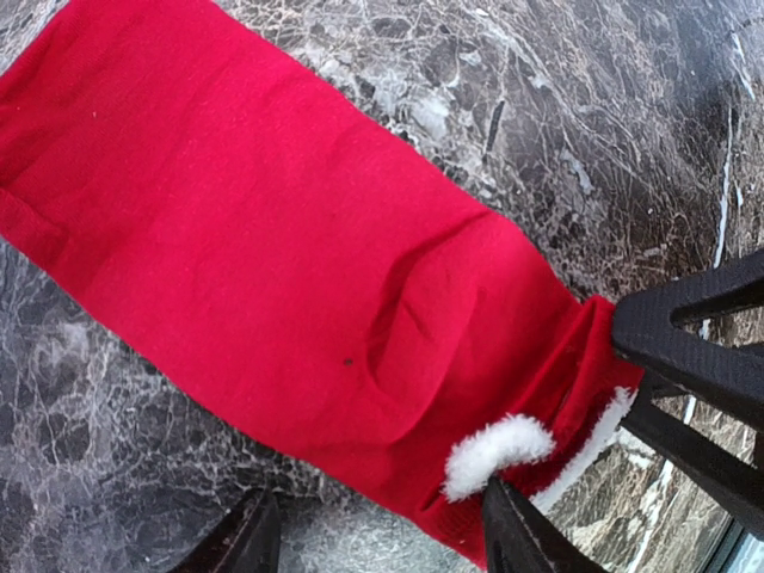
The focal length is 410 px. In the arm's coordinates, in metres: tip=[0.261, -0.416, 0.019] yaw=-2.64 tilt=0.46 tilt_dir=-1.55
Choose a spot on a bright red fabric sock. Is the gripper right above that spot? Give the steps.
Bright red fabric sock: at (264, 241)
Where the gripper would land: (375, 491)
Offset right in the image ≈ -0.024 m
Offset up in the image ≈ 0.064 m
Image right, in the arm's axes = (cos(yaw), sin(yaw)) = (cos(-2.64), sin(-2.64)) = (-0.877, -0.481)
Image up, in the arm's axes = (-sin(yaw), cos(yaw)) = (0.481, -0.877)
Move = offset right × image right + offset up × image up = -0.024 × (-0.877, -0.481) + 0.064 × (0.481, -0.877) = (0.052, -0.045) m
Goal = tip + move = (0.261, -0.416) + (0.052, -0.045) = (0.313, -0.461) m
Distance to move = √(0.052² + (-0.045)²) = 0.069 m
Lined up (within 0.02 m)? 0.069 ≥ 0.02, so no
